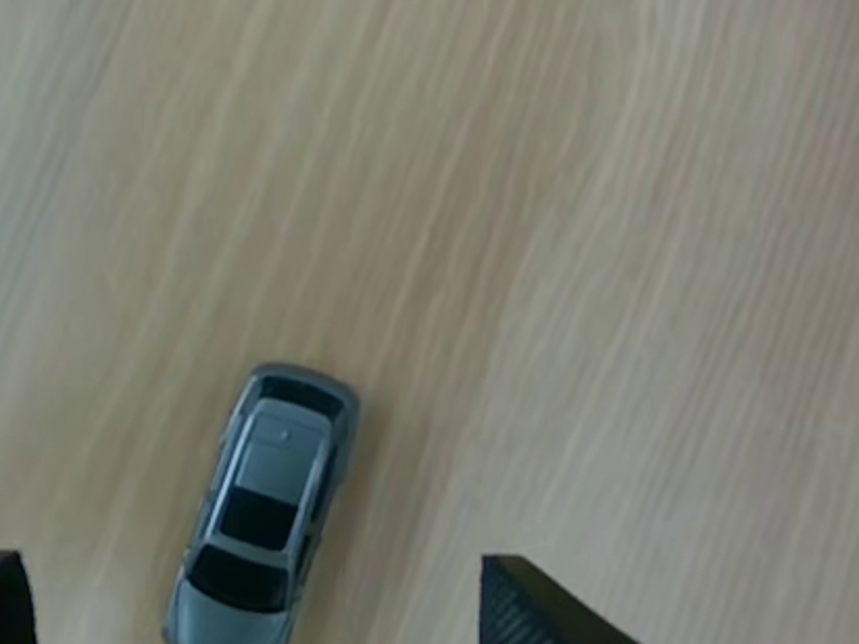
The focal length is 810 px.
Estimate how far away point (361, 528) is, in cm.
18.5
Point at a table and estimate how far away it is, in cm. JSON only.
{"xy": [614, 169], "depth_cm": 19.2}
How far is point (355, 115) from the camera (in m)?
0.187
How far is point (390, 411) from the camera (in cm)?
18.6
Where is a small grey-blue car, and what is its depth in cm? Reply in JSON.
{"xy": [259, 513], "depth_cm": 16.3}
